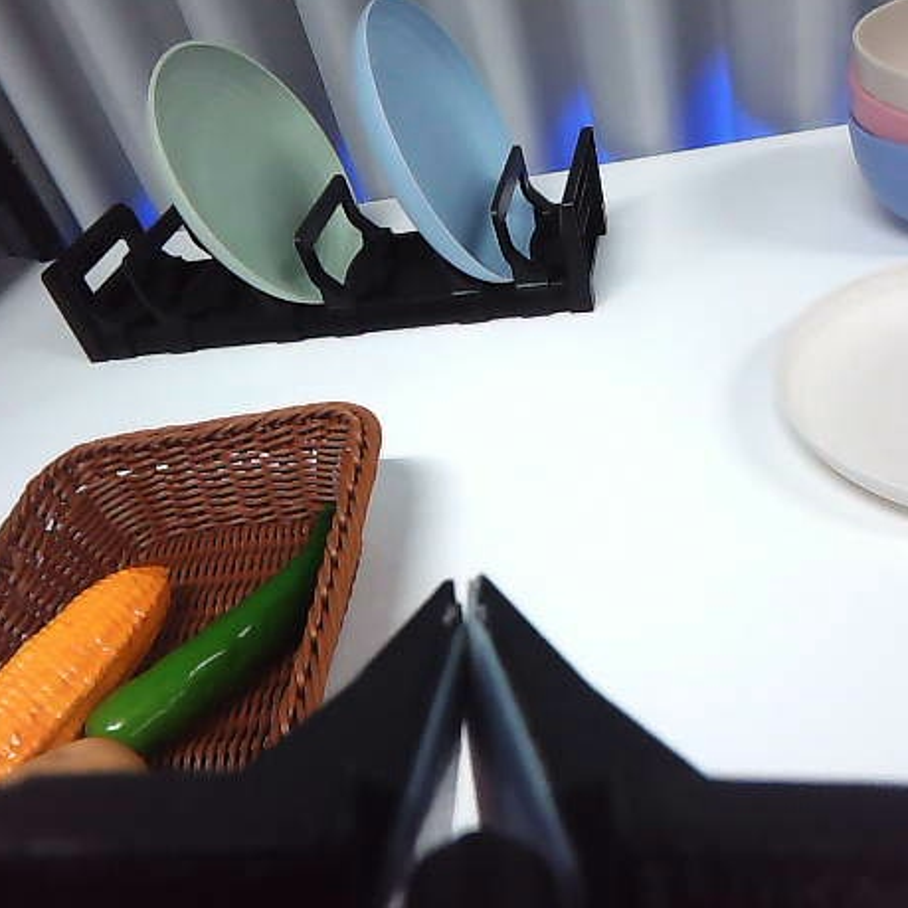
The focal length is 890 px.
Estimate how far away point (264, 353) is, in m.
0.67
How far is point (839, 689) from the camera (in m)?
0.35
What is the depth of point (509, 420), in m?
0.53
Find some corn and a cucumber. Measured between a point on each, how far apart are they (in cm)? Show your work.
Corn: at (46, 681), depth ~ 37.2 cm
Cucumber: at (208, 655), depth ~ 38.2 cm
Difference in the image plane ~ 6.5 cm
Depth difference = 38.2 - 37.2 = 1.0 cm
Total distance = sqrt(difference in the image plane**2 + depth difference**2) = sqrt(6.5**2 + 1.0**2) = 6.6 cm
